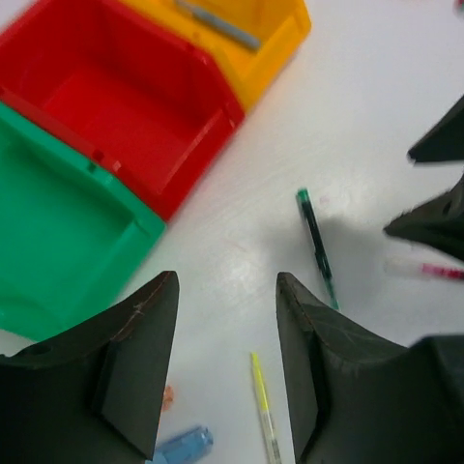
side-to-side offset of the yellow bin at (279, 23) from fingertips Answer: right by 1.7 inches
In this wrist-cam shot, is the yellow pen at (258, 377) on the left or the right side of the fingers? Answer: right
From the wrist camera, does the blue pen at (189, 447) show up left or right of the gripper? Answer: left
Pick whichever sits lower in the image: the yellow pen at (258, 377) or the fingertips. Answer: the yellow pen at (258, 377)
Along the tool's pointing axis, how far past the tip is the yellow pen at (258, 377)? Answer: 0.9 inches
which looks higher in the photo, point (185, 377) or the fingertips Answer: the fingertips
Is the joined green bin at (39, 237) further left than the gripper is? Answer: yes
